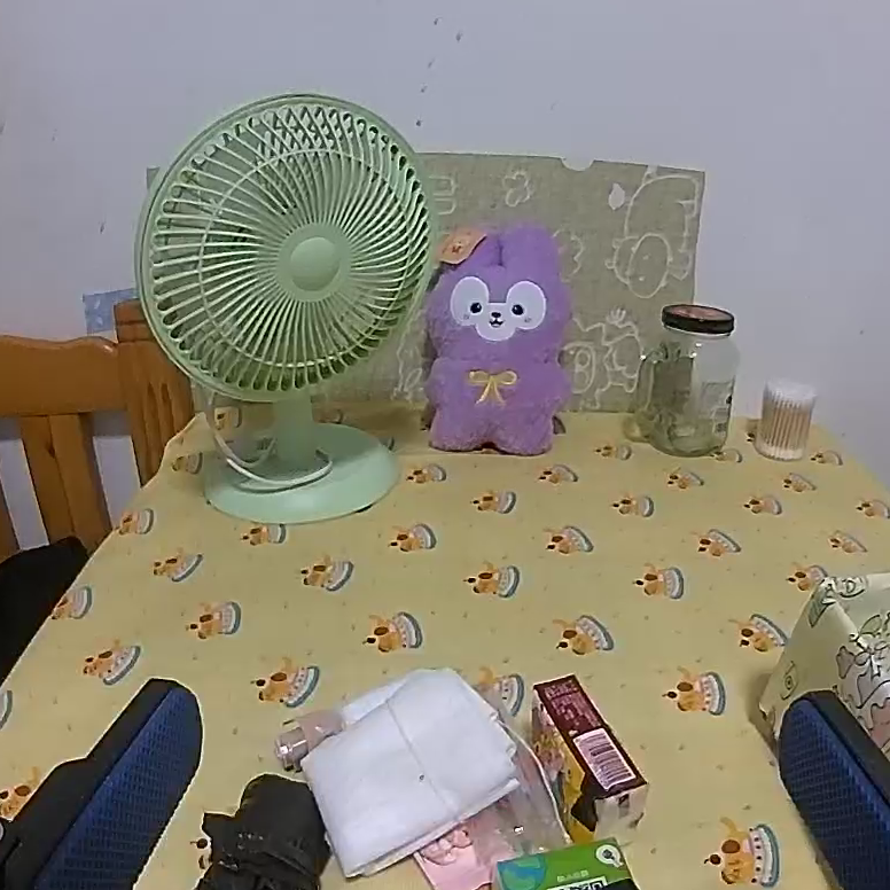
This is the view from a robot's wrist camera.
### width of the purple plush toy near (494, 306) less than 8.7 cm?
nope

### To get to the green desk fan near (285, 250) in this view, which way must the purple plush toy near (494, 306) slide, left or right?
left

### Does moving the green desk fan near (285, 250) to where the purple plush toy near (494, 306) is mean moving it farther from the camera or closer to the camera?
farther

